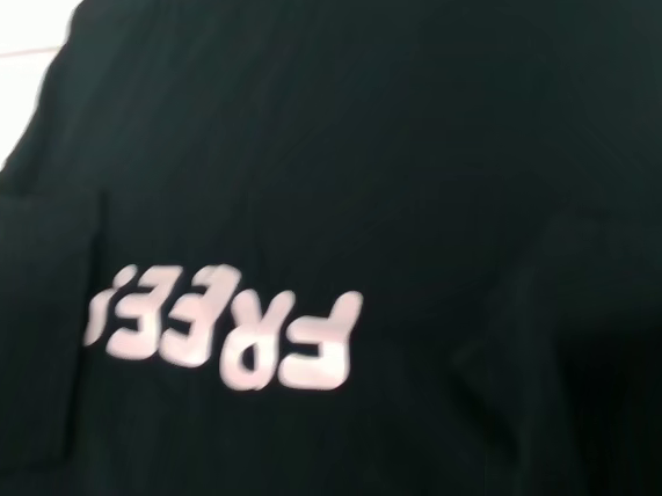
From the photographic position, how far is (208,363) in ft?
1.108

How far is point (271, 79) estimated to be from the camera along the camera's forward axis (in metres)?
0.418

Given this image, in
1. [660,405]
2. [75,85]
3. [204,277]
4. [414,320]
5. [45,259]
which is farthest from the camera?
[75,85]

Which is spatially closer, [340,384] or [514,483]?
[514,483]

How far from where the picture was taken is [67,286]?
1.380ft

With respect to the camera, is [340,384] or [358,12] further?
[358,12]

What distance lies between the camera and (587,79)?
304 millimetres

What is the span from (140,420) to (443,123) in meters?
0.204

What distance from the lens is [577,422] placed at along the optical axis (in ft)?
0.786

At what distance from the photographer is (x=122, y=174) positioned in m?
0.451

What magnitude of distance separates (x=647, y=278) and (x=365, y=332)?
11.3cm

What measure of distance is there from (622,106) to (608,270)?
75 millimetres

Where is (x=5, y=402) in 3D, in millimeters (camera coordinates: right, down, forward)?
(-182, 87, 399)

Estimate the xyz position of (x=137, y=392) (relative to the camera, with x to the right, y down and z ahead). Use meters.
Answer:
(-0.096, 0.072, 0.354)

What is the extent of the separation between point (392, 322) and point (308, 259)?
61 mm

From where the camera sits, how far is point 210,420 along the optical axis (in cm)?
32.2

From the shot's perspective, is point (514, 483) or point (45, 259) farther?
point (45, 259)

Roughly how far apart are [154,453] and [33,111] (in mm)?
331

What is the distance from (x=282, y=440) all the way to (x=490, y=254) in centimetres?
11.7

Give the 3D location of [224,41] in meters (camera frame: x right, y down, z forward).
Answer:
(-0.070, -0.135, 0.463)

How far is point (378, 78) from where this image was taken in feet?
1.217

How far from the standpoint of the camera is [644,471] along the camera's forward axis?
0.223 metres

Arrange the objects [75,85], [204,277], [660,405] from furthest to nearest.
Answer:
[75,85] → [204,277] → [660,405]
